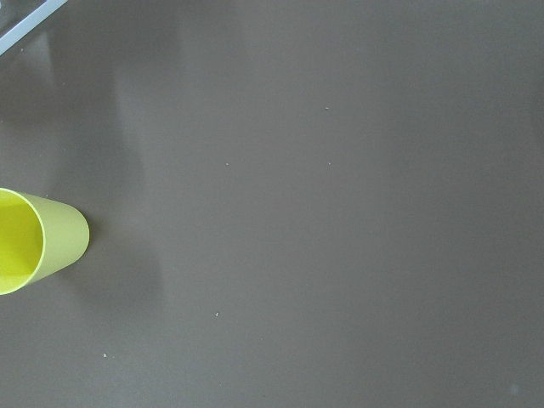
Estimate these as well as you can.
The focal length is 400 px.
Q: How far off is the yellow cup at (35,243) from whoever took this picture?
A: Depth: 0.349 m.
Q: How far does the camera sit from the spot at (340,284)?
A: The depth is 0.341 m.
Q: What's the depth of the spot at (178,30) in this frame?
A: It's 0.353 m away.
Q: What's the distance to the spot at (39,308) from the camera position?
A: Maybe 0.355 m.
